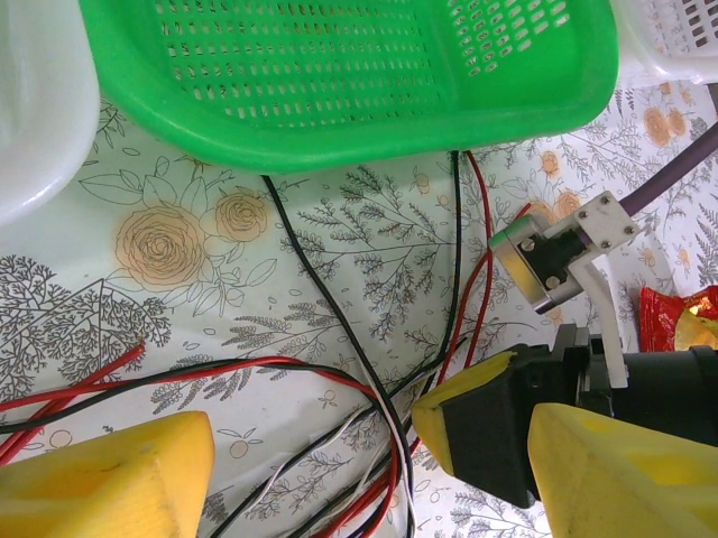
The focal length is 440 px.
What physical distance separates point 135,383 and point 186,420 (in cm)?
12.7

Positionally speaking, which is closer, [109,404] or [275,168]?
[275,168]

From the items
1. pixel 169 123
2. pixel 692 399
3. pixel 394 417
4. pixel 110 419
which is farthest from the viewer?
pixel 394 417

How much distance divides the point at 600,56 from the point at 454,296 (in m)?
0.16

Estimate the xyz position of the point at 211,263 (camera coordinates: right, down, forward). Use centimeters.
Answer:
(-7.5, -0.3, 21.6)

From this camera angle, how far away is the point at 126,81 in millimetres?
120

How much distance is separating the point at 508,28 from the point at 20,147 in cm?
27.0

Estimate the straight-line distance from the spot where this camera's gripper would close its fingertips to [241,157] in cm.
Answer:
8.8

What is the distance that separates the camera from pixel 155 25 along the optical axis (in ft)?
0.71

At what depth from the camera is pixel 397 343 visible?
0.26m

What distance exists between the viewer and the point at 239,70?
23.7 cm

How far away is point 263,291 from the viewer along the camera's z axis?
0.741ft

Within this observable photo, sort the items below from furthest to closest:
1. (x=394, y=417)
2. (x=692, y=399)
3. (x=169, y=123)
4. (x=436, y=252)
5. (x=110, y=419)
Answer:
(x=436, y=252), (x=394, y=417), (x=110, y=419), (x=692, y=399), (x=169, y=123)

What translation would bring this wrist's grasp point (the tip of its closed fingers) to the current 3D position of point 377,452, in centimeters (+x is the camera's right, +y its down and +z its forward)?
(0.6, 6.6, 14.6)

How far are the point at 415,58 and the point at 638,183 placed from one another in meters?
0.25

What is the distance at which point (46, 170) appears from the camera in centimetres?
10.1

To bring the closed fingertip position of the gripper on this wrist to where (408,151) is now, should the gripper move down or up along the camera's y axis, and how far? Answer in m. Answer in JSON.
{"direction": "up", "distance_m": 0.078}

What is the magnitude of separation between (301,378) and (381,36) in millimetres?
221

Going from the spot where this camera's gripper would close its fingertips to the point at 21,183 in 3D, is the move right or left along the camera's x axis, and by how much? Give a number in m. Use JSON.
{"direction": "left", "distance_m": 0.079}

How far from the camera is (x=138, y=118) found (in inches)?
4.86

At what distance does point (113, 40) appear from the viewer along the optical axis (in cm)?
12.1

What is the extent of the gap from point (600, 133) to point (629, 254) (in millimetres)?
110

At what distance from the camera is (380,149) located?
6.12 inches

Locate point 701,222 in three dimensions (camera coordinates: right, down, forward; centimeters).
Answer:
(34.4, -4.8, 43.9)

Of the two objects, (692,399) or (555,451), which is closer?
(555,451)

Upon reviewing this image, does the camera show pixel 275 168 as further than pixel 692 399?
No

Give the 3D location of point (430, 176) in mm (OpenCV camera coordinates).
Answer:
(44, -61, 288)
